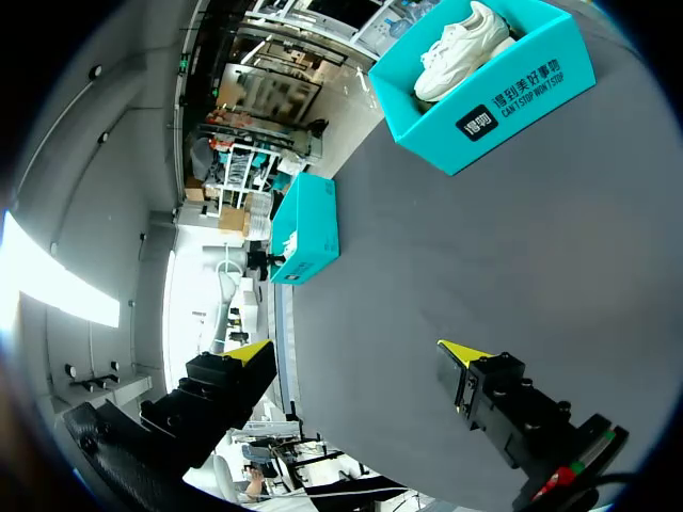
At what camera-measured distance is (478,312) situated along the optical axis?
30.1 cm

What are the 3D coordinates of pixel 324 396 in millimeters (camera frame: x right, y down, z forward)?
(-111, 471, 686)

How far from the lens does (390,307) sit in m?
0.472

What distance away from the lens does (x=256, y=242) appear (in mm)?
3487

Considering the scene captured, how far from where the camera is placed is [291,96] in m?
3.990

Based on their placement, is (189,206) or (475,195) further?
(189,206)

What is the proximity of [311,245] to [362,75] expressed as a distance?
10.758 ft

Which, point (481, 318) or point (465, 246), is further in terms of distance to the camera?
point (465, 246)

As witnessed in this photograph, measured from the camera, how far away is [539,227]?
228 millimetres

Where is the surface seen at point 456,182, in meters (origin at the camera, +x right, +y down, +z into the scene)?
(0.178, -0.143, 0.355)

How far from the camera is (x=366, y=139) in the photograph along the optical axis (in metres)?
0.627

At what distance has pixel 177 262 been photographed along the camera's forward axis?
3.696m

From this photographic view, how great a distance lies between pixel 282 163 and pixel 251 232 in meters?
1.300

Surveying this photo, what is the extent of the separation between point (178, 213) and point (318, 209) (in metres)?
5.203

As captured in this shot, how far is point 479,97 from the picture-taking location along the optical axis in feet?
0.654

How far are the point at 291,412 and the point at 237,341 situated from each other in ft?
9.899

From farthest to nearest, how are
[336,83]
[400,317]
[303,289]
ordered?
1. [336,83]
2. [303,289]
3. [400,317]

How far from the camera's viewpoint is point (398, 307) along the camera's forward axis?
0.451 m

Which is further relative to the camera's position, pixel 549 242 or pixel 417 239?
pixel 417 239

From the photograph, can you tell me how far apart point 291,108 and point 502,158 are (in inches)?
219.31

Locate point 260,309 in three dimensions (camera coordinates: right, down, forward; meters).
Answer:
(-0.853, 0.422, 1.849)

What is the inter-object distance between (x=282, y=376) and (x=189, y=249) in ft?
13.873

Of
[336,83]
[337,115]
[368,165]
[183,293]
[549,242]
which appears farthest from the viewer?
[183,293]
